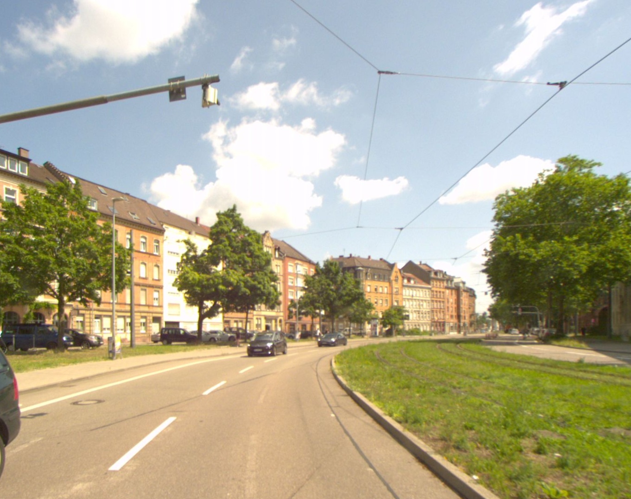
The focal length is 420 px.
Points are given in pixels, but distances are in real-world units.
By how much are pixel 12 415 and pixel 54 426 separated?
3.55 m

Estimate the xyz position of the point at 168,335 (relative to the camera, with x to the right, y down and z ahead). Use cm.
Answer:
(-1477, 826, 3948)

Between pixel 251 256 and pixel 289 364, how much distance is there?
20898mm

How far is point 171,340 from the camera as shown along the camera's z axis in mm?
39324

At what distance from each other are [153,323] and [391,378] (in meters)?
45.0

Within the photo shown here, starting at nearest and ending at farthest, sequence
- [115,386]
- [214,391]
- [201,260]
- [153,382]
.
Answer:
[214,391] → [115,386] → [153,382] → [201,260]

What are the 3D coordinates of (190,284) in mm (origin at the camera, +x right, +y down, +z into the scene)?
(-10603, 2758, 33980)

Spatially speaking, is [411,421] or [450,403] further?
[450,403]

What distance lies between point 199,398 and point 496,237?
148 feet

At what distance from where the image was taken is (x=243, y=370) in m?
18.0

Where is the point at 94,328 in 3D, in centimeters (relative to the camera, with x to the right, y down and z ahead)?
(-2435, 826, 4227)

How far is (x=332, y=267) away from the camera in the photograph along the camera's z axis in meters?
61.2

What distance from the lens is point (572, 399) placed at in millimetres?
9510

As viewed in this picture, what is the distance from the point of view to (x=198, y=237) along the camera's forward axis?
2554 inches

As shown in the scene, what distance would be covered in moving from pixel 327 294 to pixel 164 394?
45591 mm

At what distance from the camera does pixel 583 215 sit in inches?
1701

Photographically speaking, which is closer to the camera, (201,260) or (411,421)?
(411,421)

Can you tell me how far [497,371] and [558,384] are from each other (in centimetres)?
368

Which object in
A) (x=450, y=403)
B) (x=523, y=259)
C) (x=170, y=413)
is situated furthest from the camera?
(x=523, y=259)

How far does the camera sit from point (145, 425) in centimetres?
694

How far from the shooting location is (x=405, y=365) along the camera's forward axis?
17892mm

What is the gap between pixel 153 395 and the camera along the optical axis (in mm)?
10502
